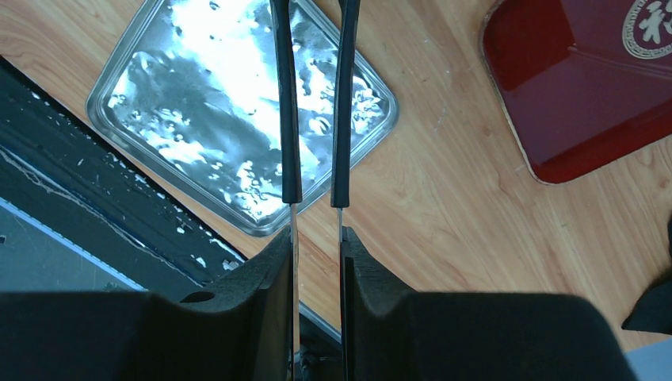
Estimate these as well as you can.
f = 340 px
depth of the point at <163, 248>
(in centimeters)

35.3 cm

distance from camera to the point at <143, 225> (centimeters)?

33.6 cm

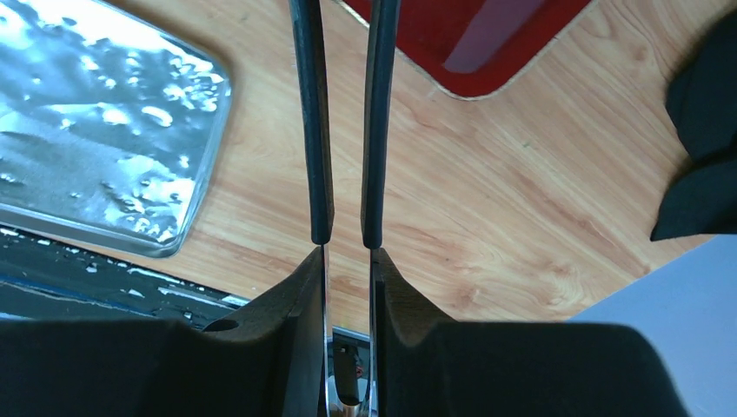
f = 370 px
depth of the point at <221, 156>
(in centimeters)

26.5 cm

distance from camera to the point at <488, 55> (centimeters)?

23.3 cm

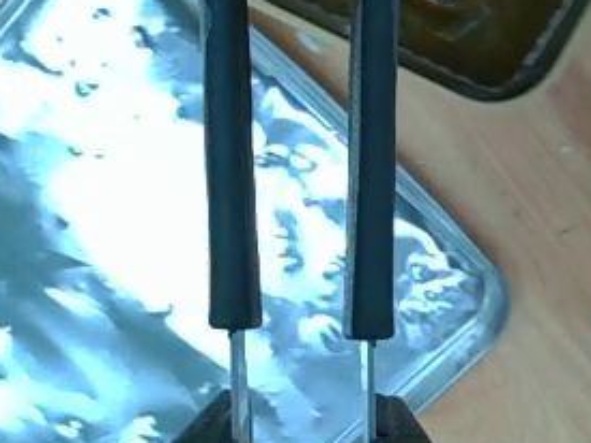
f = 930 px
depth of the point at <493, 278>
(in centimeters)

30.7 cm

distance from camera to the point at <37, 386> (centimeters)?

32.5 cm

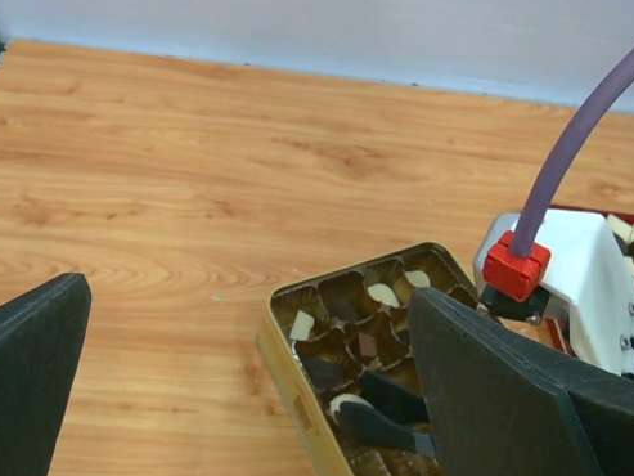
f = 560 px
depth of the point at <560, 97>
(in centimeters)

81.1 cm

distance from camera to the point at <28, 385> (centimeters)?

10.5 cm

